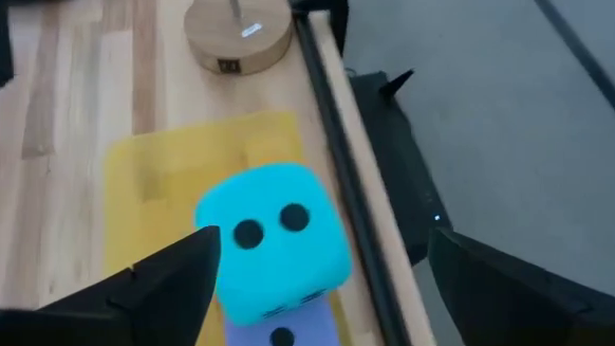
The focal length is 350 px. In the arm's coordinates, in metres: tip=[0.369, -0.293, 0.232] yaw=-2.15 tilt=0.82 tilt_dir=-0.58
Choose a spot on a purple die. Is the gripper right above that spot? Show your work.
Purple die: at (291, 342)
Spot straight below the gripper: (313, 285)
Gap right in the picture ≈ -0.013 m
Gap up in the picture ≈ -0.026 m
Picture right, in the arm's axes = (cos(yaw), sin(yaw)) = (cos(-2.15), sin(-2.15)) = (-0.547, -0.837)
Picture up, in the arm's axes = (-sin(yaw), cos(yaw)) = (0.837, -0.547)
Move = gap right * picture right + gap up * picture up = -0.013 * (-0.547, -0.837) + (-0.026) * (0.837, -0.547) = (-0.015, 0.025) m
Goal = tip + move = (0.369, -0.293) + (-0.015, 0.025) = (0.354, -0.268) m
Distance to move = sqrt((-0.015)^2 + 0.025^2) = 0.029 m
Lined up (within 0.02 m)? 0.029 >= 0.02, so no
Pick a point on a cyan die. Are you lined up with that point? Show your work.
Cyan die: at (286, 257)
Spot straight below the gripper: (313, 285)
Gap right in the picture ≈ -0.015 m
Gap up in the picture ≈ 0.013 m
Picture right, in the arm's axes = (cos(yaw), sin(yaw)) = (cos(-2.15), sin(-2.15)) = (-0.547, -0.837)
Picture up, in the arm's axes = (-sin(yaw), cos(yaw)) = (0.837, -0.547)
Move = gap right * picture right + gap up * picture up = -0.015 * (-0.547, -0.837) + 0.013 * (0.837, -0.547) = (0.019, 0.005) m
Goal = tip + move = (0.369, -0.293) + (0.019, 0.005) = (0.388, -0.288) m
Distance to move = sqrt(0.019^2 + 0.005^2) = 0.01965 m
Lined up (within 0.02 m)? 0.01965 < 0.02, so yes
